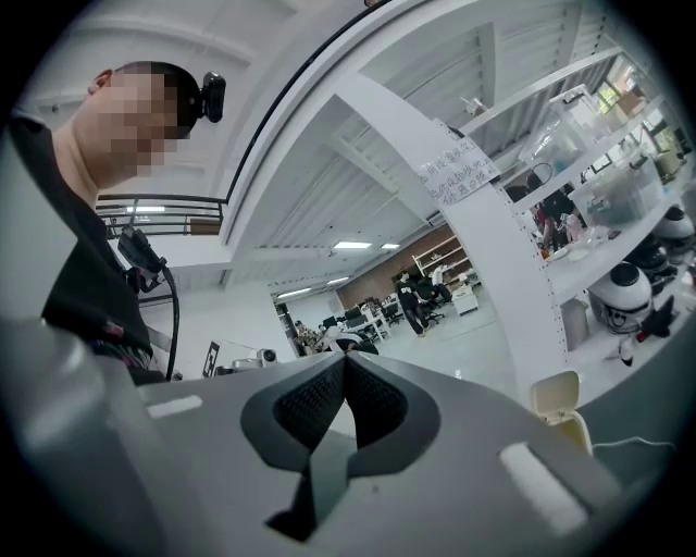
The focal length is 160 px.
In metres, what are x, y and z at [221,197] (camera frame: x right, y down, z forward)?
(-2.360, -1.437, 2.413)

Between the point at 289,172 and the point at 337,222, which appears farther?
the point at 337,222

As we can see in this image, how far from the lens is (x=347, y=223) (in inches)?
125.29

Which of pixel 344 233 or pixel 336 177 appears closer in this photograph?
pixel 336 177

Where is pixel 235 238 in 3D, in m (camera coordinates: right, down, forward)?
(-1.539, -0.493, 1.939)

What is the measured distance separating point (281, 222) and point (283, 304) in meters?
2.814

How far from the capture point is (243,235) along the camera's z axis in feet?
5.966

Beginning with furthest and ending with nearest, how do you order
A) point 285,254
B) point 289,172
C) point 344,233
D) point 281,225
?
point 344,233, point 285,254, point 281,225, point 289,172

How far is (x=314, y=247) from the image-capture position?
3578mm

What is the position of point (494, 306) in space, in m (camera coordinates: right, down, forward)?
(0.578, 0.124, 0.520)

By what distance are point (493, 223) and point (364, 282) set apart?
455.5 cm

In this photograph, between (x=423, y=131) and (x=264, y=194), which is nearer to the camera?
(x=423, y=131)

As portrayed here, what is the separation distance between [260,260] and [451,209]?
2.789m

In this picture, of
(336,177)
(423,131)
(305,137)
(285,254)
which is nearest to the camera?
(423,131)

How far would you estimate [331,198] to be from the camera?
229.4 cm

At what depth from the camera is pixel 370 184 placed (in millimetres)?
2324

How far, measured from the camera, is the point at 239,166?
2039mm

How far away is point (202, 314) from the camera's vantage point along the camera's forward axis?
2.534 m

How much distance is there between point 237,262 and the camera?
2.330m

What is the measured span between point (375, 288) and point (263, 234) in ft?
11.431

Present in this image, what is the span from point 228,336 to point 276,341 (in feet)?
3.386

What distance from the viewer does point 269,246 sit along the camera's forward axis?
2746 millimetres

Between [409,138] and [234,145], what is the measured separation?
2565mm
